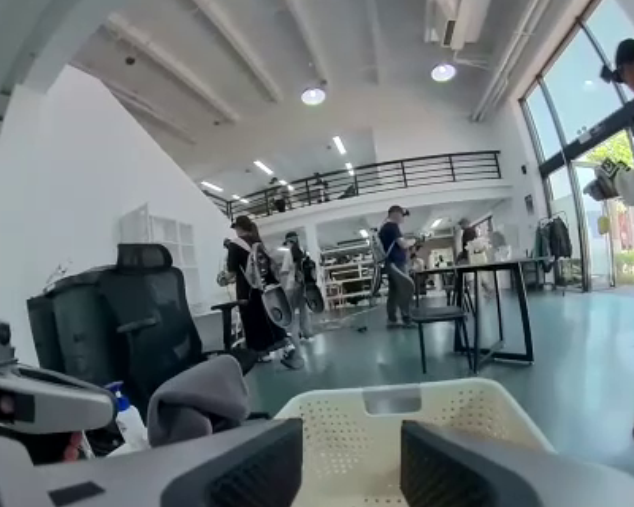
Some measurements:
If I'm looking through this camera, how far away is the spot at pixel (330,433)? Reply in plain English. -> Along the camera's viewing axis, the spot at pixel (330,433) is 0.253 m out.
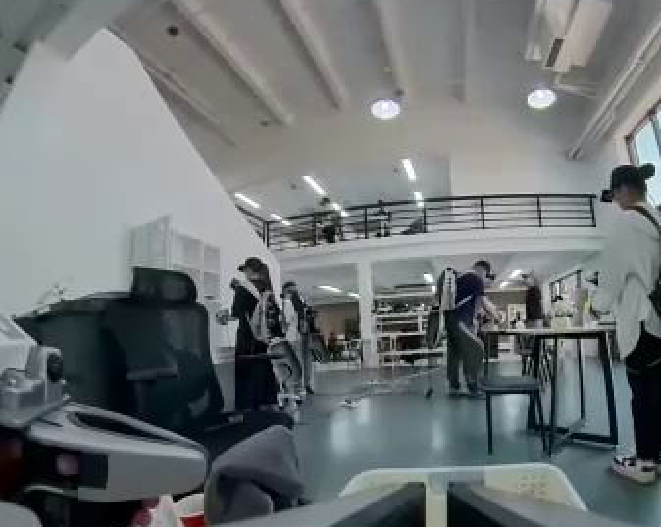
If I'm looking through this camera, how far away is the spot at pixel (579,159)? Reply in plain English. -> Along the camera's viewing axis, the spot at pixel (579,159) is 4.927 m out.
